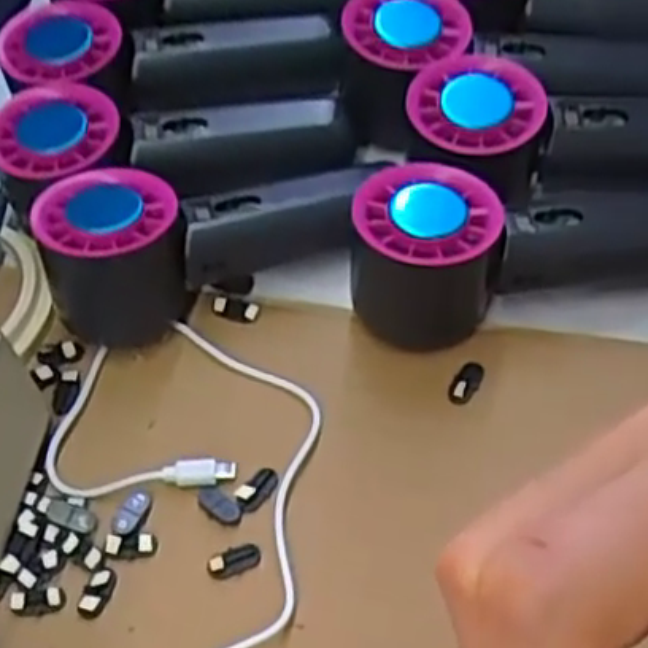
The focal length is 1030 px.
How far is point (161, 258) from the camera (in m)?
0.41
